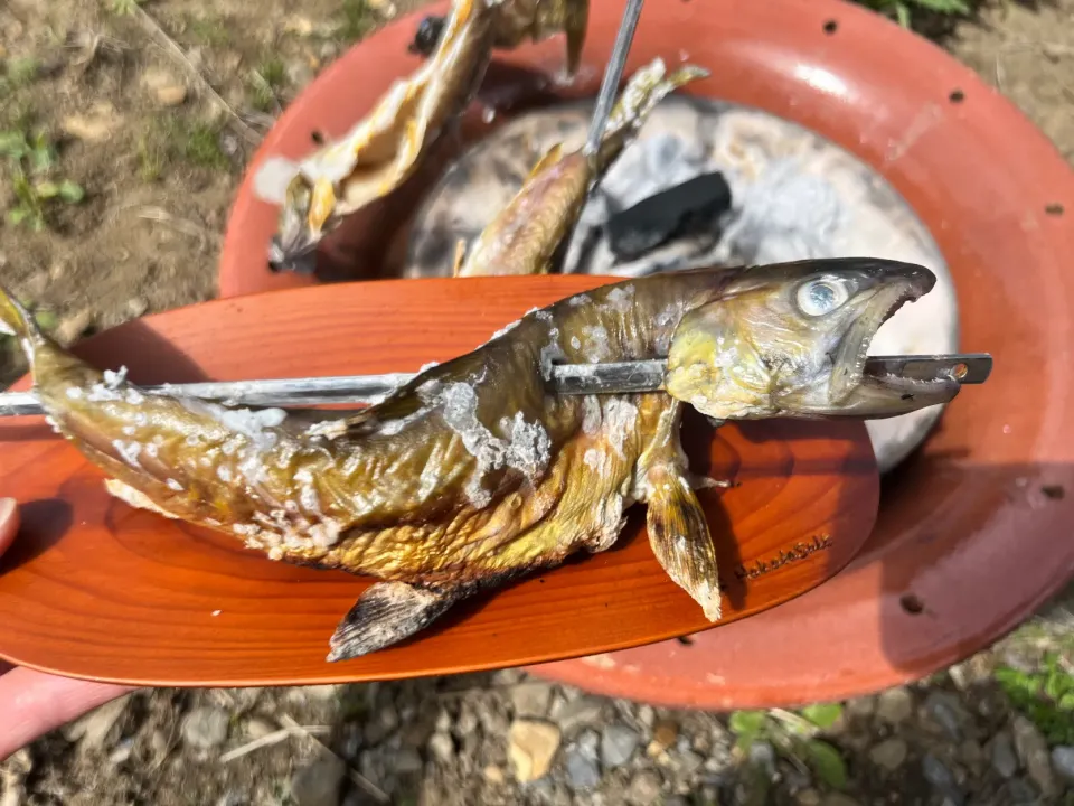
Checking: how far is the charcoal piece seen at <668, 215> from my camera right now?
384 millimetres
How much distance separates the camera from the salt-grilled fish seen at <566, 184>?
342 millimetres
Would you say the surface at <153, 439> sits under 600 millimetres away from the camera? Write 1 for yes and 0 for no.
1
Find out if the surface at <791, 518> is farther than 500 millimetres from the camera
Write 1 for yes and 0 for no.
0
